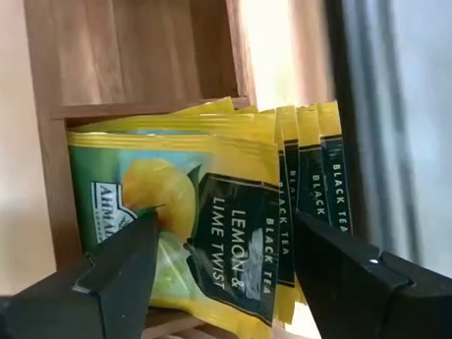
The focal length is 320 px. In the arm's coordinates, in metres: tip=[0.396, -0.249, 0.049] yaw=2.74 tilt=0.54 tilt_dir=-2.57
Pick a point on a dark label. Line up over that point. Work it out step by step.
Dark label: at (232, 246)
Going straight down, the gripper lands at: (230, 230)
Gap right in the image ≈ -0.003 m
Gap up in the image ≈ -0.004 m
Image right, in the arm's axes = (cos(yaw), sin(yaw)) = (cos(2.74), sin(2.74)) = (-0.920, 0.391)
Image up, in the arm's axes = (-sin(yaw), cos(yaw)) = (-0.391, -0.920)
Move = gap right × image right + gap up × image up = -0.003 × (-0.920, 0.391) + (-0.004) × (-0.391, -0.920) = (0.004, 0.003) m
Goal = tip + move = (0.396, -0.249) + (0.004, 0.003) = (0.400, -0.246) m
Distance to move = √(0.004² + 0.003²) = 0.005 m
Already lined up (within 0.02 m)? 0.005 < 0.02, so yes
